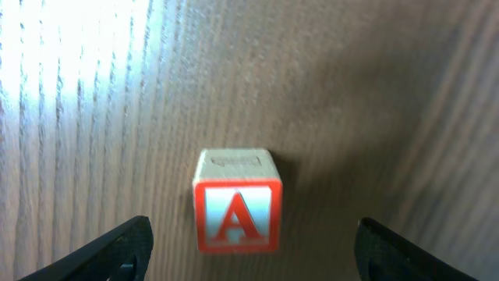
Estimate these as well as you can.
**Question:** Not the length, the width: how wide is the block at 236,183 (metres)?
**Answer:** 0.030 m

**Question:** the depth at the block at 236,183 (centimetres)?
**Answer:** 8.7 cm

